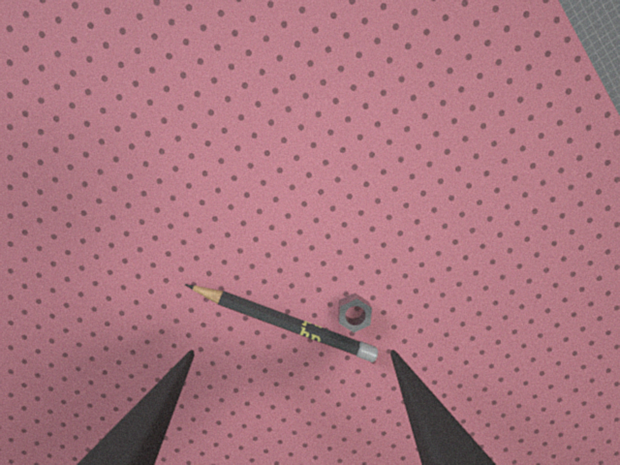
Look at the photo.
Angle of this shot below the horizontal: 80 deg
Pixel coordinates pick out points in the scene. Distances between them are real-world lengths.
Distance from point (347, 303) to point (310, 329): 2 centimetres
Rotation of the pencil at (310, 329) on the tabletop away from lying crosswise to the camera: 22 deg
